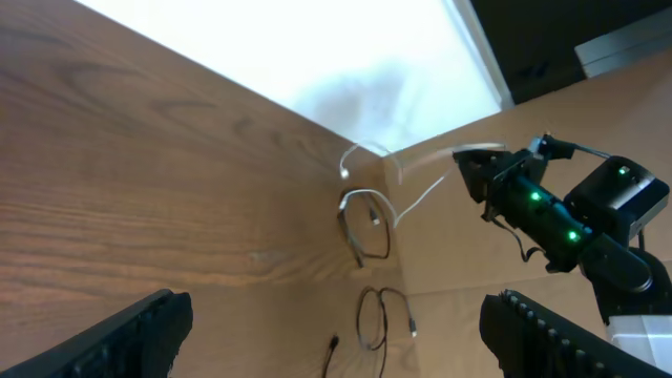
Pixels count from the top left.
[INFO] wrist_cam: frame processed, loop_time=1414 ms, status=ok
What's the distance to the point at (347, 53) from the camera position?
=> Estimated at 57.4 centimetres.
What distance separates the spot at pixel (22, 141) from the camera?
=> Maybe 33.0 centimetres.
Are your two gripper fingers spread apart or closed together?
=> Spread apart
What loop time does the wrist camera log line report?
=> The reported loop time is 1414 ms.
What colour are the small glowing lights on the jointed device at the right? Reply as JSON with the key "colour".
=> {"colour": "green"}
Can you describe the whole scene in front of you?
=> I see a brown wood-grain surface with several thin cables lying on it, next to pale tan and bright white surfaces. A black jointed device with small glowing green lights is on the right. My two dark gripper fingers show at the bottom edge.
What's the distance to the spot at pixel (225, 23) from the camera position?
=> Roughly 47.5 centimetres from the viewpoint.
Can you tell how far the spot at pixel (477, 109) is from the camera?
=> About 84.3 centimetres from the camera.
